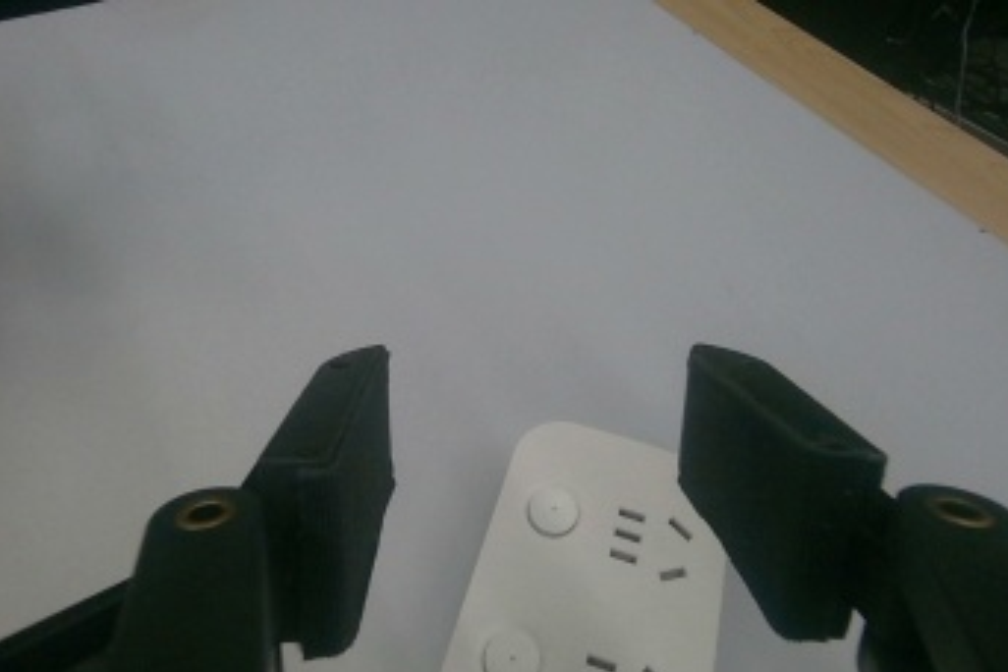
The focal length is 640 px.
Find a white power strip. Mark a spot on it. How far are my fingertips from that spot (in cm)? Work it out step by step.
Where the fingertips would meet: at (518, 390), depth ~ 11.2 cm
White power strip: at (588, 626), depth ~ 16.9 cm
Ahead = object depth - fingertip depth = 16.9 - 11.2 = 5.7 cm
Right of the fingertips ~ 2.3 cm
Down from the fingertips ~ 6.6 cm
Straight-line distance = sqrt(ahead**2 + right**2 + down**2) = sqrt(5.7**2 + 2.3**2 + 6.6**2) = 9.0 cm
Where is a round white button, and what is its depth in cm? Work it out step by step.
Location: (508, 655)
Opposite edges: (484, 661), (540, 661)
Apparent span = 540 - 484 = 56 px
Actual span ~ 1.4 cm
Depth = focal length * actual span / apparent span = 640 * 1.4 / 56 = 16.0 cm
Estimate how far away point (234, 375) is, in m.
0.245
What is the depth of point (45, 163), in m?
0.308
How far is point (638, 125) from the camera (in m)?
0.345
